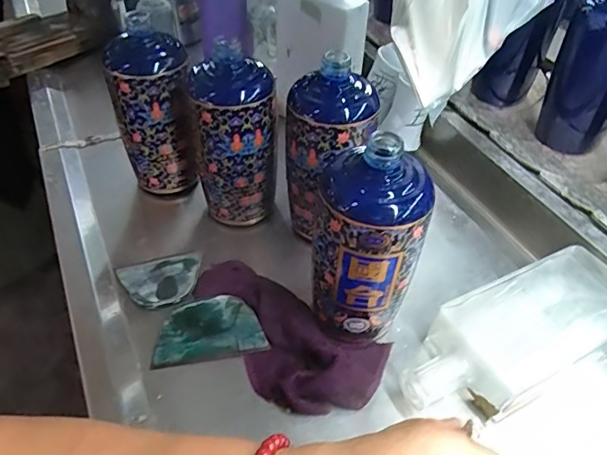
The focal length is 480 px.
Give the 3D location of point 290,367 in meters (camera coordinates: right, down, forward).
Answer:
(-0.011, 0.116, 0.399)

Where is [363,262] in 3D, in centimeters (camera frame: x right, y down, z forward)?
(4.3, 2.5, 34.0)

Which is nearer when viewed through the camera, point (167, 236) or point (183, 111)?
point (183, 111)

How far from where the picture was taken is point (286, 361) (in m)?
0.403

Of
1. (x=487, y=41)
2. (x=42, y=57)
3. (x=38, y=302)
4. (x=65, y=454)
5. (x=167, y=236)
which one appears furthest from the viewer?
(x=38, y=302)

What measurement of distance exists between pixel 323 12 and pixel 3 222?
1240mm

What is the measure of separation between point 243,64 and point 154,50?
95mm

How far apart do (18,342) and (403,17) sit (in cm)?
113.8

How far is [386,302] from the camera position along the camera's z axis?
0.375m

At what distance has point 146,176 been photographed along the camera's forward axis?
53.2 cm

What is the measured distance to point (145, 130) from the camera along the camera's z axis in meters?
0.483

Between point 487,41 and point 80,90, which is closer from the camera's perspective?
point 487,41

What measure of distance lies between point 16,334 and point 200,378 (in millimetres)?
945

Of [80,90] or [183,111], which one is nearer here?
[183,111]

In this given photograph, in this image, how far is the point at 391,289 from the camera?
0.365 m

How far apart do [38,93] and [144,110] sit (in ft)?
1.104

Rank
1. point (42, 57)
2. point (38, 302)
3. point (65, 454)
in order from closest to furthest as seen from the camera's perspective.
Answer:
point (65, 454) < point (42, 57) < point (38, 302)

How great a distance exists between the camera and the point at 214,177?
473 mm

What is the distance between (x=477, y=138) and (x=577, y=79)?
0.121 metres

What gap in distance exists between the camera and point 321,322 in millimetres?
422

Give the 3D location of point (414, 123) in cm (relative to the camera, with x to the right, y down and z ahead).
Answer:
(14.1, -13.3, 61.2)

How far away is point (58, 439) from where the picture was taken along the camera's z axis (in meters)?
0.274

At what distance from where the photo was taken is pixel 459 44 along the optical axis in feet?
1.323
